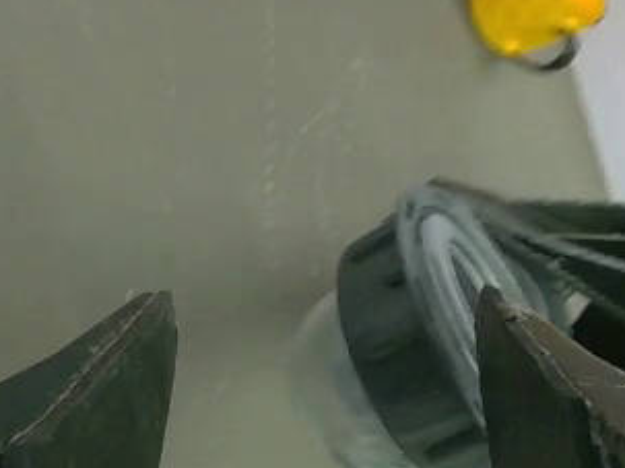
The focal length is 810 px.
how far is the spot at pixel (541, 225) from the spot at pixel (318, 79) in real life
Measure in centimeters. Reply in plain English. About 31.2 cm apart.
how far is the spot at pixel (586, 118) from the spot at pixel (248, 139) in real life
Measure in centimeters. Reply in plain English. About 44.7 cm apart.
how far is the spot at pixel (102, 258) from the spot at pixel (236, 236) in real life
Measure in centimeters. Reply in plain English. About 8.9 cm apart.
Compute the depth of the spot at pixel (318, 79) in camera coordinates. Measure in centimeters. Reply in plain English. 55.0 cm from the camera.
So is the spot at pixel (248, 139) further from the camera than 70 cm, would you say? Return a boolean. False
